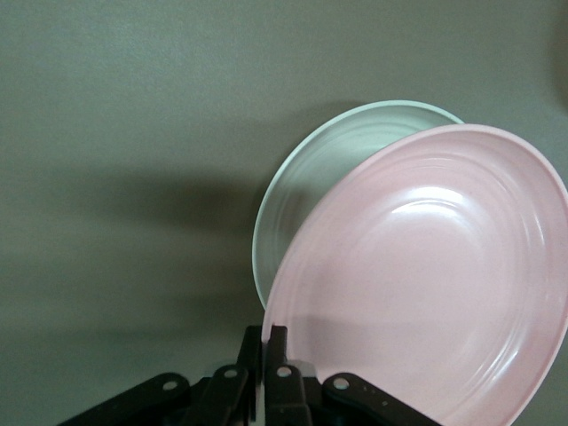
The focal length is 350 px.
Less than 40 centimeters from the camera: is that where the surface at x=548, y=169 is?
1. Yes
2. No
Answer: 1.
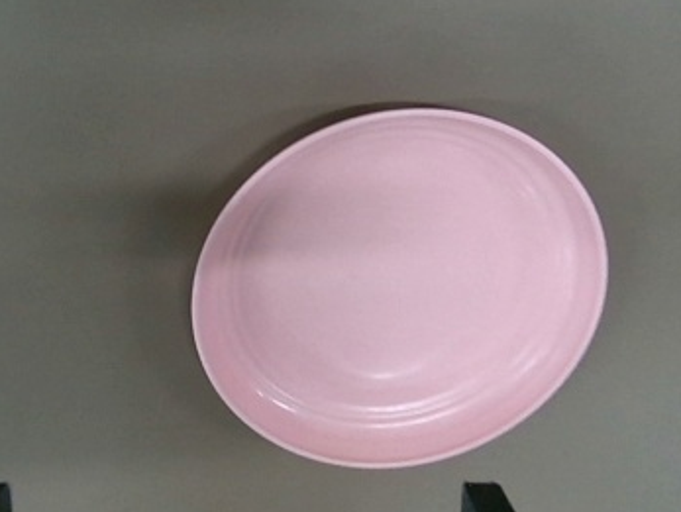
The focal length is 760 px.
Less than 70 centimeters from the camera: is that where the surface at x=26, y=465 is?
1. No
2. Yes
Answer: 2.
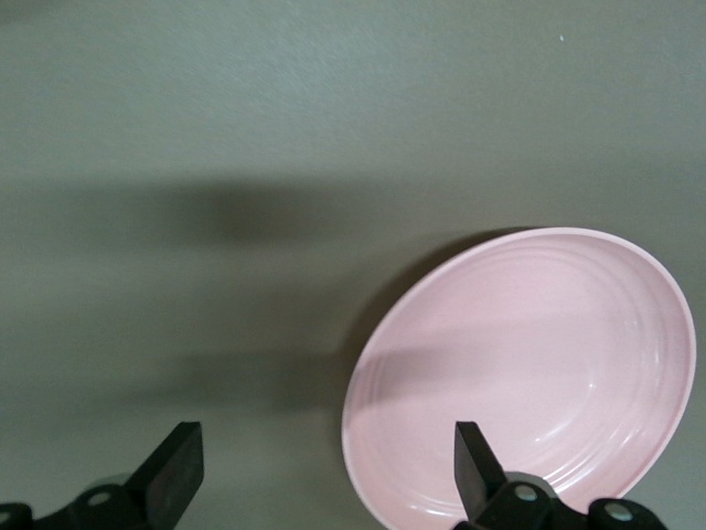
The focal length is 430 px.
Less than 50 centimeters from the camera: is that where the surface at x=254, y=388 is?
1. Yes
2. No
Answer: 1.
